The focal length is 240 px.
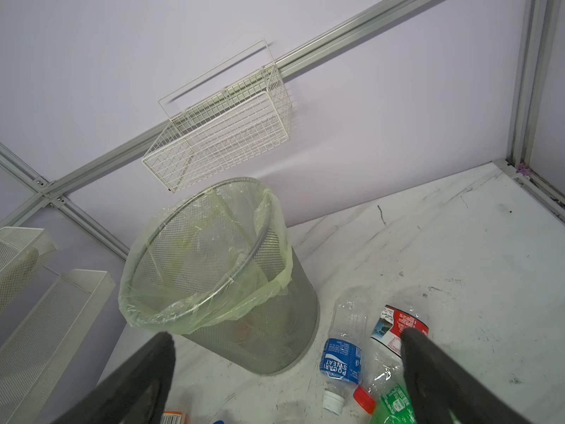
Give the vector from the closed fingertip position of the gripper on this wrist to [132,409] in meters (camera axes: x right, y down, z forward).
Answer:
(-0.049, 0.010, -0.019)

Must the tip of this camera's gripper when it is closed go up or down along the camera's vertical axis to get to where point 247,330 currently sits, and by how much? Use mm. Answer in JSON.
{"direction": "down", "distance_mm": 110}

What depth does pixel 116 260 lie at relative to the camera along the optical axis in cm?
85.3

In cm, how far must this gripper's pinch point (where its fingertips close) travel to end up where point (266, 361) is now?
37.8

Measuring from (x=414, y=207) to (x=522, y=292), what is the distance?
24.6cm

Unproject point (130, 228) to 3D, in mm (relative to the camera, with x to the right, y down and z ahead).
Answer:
(-511, 50, 802)

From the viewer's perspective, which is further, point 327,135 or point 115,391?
point 327,135

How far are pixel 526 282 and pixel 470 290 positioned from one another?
7.9 centimetres

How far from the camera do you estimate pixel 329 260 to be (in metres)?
0.59

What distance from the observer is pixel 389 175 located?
0.63 m

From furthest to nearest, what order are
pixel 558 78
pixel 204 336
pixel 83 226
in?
1. pixel 83 226
2. pixel 558 78
3. pixel 204 336

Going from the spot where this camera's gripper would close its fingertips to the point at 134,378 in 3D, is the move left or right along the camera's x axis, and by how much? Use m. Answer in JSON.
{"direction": "left", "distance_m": 0.047}

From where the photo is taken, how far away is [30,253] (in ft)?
1.71

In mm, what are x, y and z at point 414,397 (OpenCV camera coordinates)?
(47, 62, 86)

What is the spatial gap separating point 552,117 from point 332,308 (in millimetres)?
561

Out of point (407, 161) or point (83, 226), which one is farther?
point (83, 226)

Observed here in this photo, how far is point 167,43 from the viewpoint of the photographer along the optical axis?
455mm

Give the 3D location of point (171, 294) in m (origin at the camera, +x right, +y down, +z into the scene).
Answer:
(-0.200, 0.137, 0.431)

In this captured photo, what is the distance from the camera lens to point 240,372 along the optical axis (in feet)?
1.65

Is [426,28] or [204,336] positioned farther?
[426,28]

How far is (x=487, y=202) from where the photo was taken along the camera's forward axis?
50.6 cm

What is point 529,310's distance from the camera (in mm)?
366

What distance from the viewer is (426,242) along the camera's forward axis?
508 millimetres

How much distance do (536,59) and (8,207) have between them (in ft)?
4.03

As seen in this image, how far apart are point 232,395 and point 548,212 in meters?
0.69

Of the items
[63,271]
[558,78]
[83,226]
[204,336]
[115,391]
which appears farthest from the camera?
[83,226]

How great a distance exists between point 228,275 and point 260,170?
397mm
